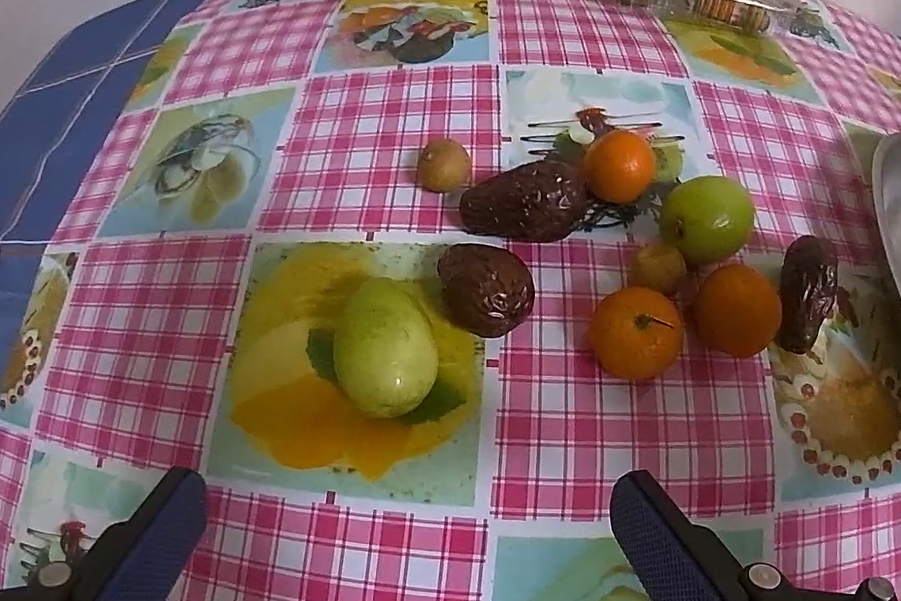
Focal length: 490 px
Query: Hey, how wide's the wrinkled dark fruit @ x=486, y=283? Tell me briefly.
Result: roughly 35 millimetres
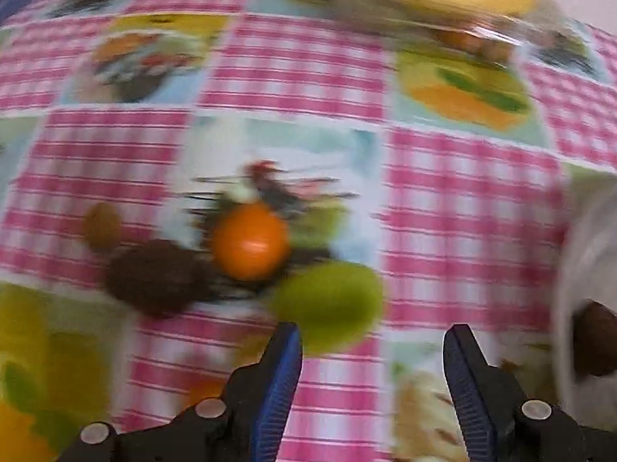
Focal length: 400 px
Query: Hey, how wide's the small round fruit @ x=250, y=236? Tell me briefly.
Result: roughly 35 millimetres
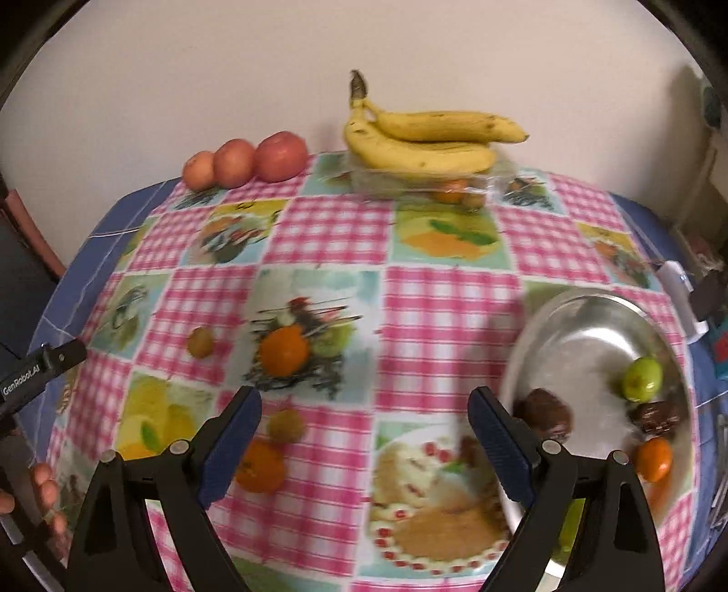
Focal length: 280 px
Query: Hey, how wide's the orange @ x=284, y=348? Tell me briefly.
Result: roughly 37 millimetres
